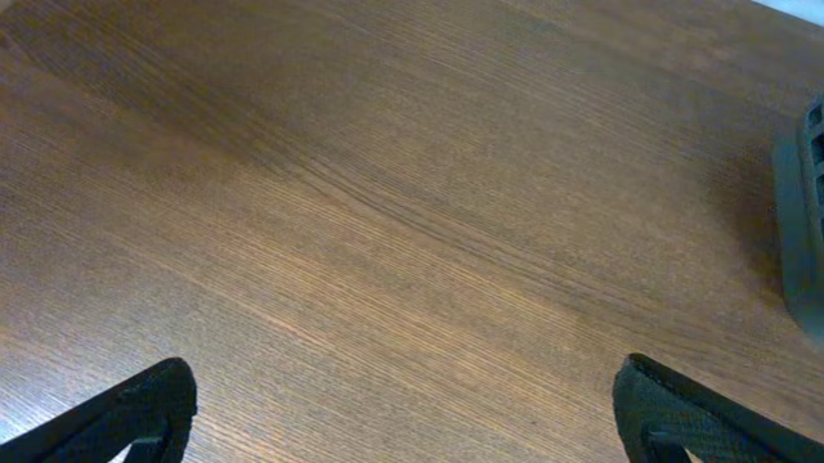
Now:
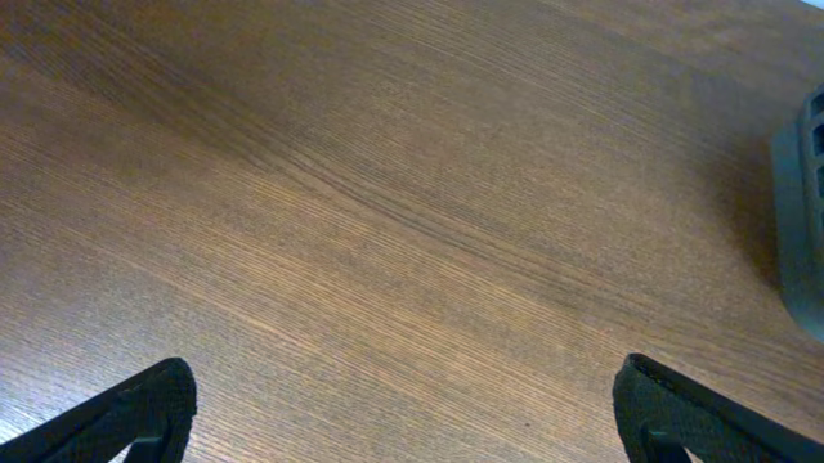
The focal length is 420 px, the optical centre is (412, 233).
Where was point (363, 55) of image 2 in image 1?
[378, 72]
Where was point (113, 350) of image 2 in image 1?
[142, 344]
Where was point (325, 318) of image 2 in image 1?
[339, 317]
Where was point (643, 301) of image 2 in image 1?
[647, 305]
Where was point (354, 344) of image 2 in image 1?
[367, 342]
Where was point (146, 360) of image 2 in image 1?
[171, 354]
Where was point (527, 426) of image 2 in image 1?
[533, 424]
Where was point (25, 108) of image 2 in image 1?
[67, 121]
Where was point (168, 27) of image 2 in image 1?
[197, 47]
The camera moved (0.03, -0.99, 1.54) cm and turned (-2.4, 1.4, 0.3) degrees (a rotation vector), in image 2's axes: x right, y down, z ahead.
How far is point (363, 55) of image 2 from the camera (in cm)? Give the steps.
Same point in image 1: (378, 72)
Lens distortion: small
Corrected for the turn = (378, 72) rotated by (2.4, -1.4, -0.3) degrees = (366, 51)
Disparity in y = 51 - 55 = -4 px, too small to triangulate
Estimated depth ≈ 36.0 cm
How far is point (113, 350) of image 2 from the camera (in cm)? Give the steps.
Same point in image 1: (142, 344)
Lens distortion: small
Corrected for the turn = (142, 344) rotated by (2.4, -1.4, -0.3) degrees = (131, 328)
Disparity in y = 328 - 350 = -22 px
Pixels from centre = 328 - 233 = 95 px
Depth = (focal length · move down - pixels from centre · move ahead) / disparity = (420 · (-0.99) - 95 · 1.54) / (-22) = (-415.8 - 146.3) / (-22) = -562.1 / (-22) = 25.6 cm
